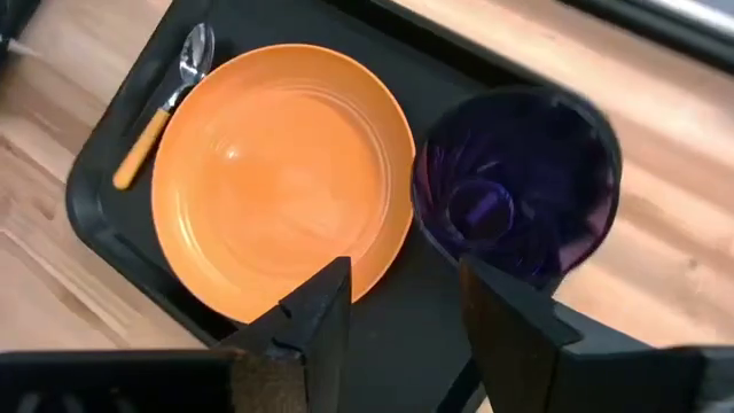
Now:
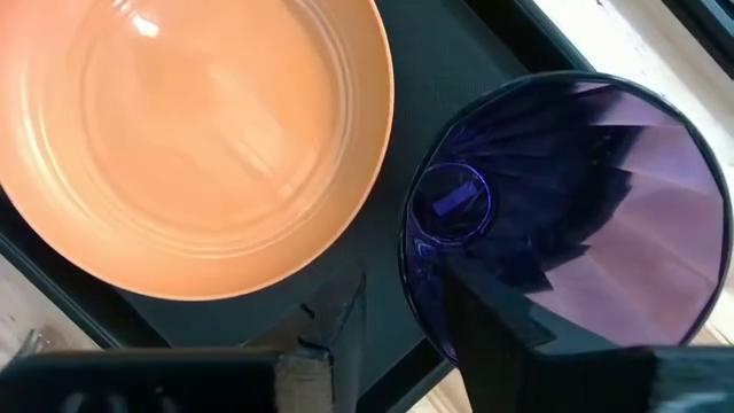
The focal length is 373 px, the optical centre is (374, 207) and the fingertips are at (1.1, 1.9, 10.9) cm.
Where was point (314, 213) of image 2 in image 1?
[366, 259]
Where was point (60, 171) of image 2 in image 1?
[198, 246]
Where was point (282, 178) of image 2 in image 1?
[342, 237]
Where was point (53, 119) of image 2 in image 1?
[192, 218]
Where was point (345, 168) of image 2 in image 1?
[388, 218]
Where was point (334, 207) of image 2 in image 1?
[382, 250]
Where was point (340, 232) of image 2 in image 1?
[386, 268]
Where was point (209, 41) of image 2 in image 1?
[278, 151]
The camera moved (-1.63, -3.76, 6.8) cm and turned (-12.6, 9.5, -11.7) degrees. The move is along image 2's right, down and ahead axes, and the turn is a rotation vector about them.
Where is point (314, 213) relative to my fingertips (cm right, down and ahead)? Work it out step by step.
In image 1: (366, 259)
Lens distortion: small
Corrected for the turn = (366, 259) rotated by (12.6, -9.5, 11.7) degrees = (302, 168)
Disparity in y = 168 - 213 = -45 px
Pixels from centre = 168 - 207 = -39 px
Depth = (focal length * move down - pixels from centre * move ahead) / disparity = (373 * (-3.76) - (-39) * 6.8) / (-45) = (-1402.48 - (-265.2)) / (-45) = -1137.28 / (-45) = 25.3 cm
Right of the camera = (x - centre x) * depth / focal length = (314 - 374) * 25.3 / 373 = -4.1 cm
Down from the camera = (y - centre y) * depth / focal length = (213 - 207) * 25.3 / 373 = 0.4 cm
Offset = (right, down, depth) - fingertips = (-4.1, 0.4, 25.3) - (1.1, 1.9, 10.9) = (-5.2, -1.5, 14.4) cm
Between the fingers? no
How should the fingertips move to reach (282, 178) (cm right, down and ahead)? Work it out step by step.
In image 1: (342, 237)
Lens distortion: small
Corrected for the turn = (342, 237) rotated by (12.6, -9.5, 11.7) degrees = (281, 141)
Disparity in y = 141 - 178 = -37 px
Pixels from centre = 141 - 207 = -66 px
Depth = (focal length * move down - pixels from centre * move ahead) / disparity = (373 * (-3.76) - (-66) * 6.8) / (-37) = (-1402.48 - (-448.8)) / (-37) = -953.68 / (-37) = 25.8 cm
Right of the camera = (x - centre x) * depth / focal length = (282 - 374) * 25.8 / 373 = -6.4 cm
Down from the camera = (y - centre y) * depth / focal length = (178 - 207) * 25.8 / 373 = -2.0 cm
Offset = (right, down, depth) - fingertips = (-6.4, -2.0, 25.8) - (1.1, 1.9, 10.9) = (-7.5, -3.9, 14.9) cm
Between the fingers? no
